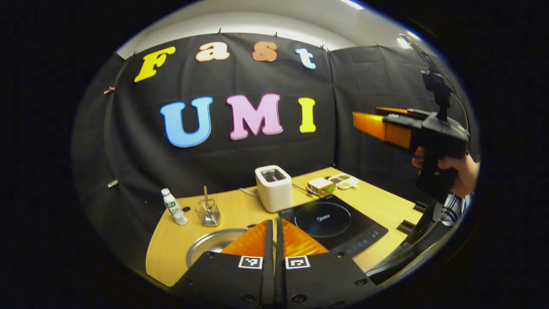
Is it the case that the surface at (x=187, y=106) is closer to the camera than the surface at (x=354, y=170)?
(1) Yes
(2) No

(1)

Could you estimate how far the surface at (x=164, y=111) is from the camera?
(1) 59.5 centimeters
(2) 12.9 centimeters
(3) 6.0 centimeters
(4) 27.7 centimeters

(1)

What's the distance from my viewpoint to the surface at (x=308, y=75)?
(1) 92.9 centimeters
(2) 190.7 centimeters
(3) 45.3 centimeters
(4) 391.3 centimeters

(1)

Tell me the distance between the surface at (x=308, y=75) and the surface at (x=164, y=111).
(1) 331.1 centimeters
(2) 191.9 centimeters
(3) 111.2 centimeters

(3)

